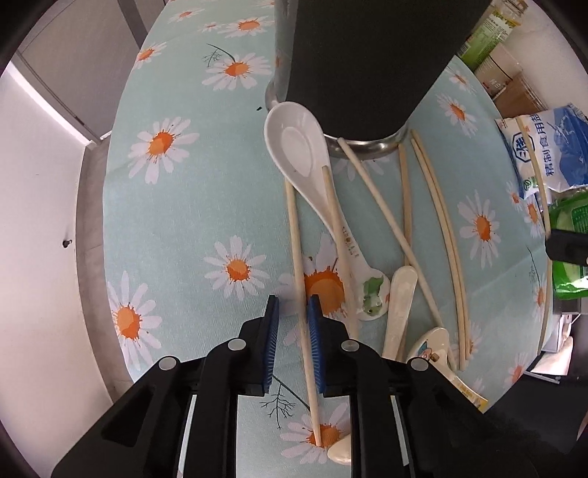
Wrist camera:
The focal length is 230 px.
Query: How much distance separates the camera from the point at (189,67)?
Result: Depth: 0.154 m.
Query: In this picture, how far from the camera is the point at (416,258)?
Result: 0.138 m, roughly.
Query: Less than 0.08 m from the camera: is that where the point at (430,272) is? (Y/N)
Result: N.
